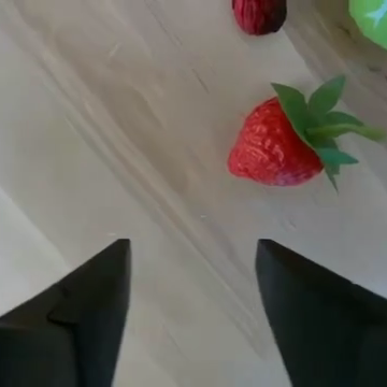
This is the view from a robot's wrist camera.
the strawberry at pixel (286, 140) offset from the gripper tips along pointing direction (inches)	0.6
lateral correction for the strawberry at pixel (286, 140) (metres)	right: 0.028
